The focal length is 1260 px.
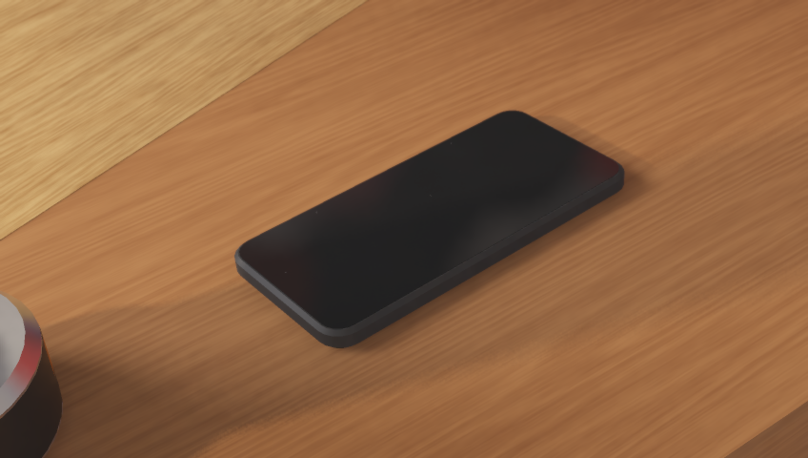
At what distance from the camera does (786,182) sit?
0.476 meters

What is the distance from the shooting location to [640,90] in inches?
21.19

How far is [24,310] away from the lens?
39.7 cm

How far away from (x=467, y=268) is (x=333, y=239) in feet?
0.168

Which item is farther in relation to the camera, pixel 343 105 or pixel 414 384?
pixel 343 105

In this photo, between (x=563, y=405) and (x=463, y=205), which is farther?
(x=463, y=205)

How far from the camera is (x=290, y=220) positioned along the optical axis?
46.8cm

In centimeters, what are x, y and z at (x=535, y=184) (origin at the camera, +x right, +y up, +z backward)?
(4.9, 1.7, -47.4)

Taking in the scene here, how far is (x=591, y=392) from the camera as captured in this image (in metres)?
0.395

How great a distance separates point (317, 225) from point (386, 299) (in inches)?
2.03

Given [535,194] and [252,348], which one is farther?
[535,194]

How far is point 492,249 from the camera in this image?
1.461ft

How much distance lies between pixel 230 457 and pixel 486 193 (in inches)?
5.76

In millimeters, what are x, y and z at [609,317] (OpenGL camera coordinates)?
(69, -29, -423)

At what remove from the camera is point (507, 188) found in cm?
47.3

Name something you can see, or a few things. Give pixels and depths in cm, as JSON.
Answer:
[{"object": "phone", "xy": [425, 226], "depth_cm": 45.8}]

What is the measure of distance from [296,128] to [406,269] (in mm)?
121

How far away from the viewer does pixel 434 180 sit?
18.94 inches
